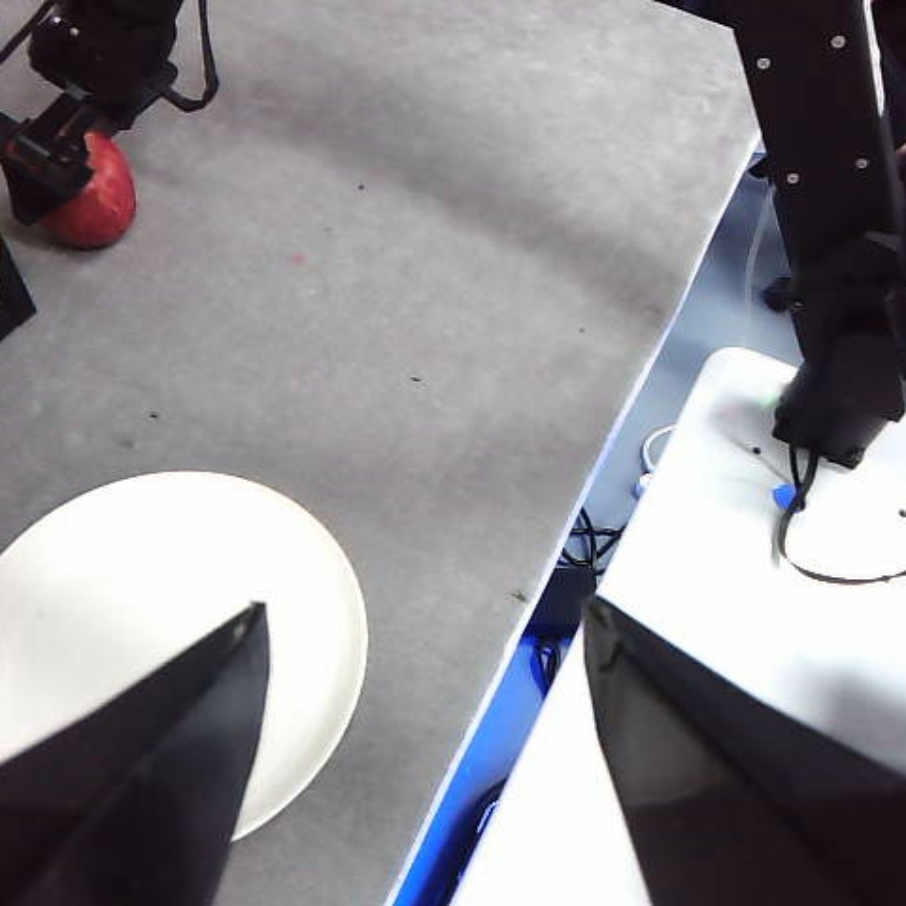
To center on the plate at pixel (146, 561), the arm must translate left.
Seen from the camera, the plate at pixel (146, 561) lies at a depth of 47.0 centimeters.
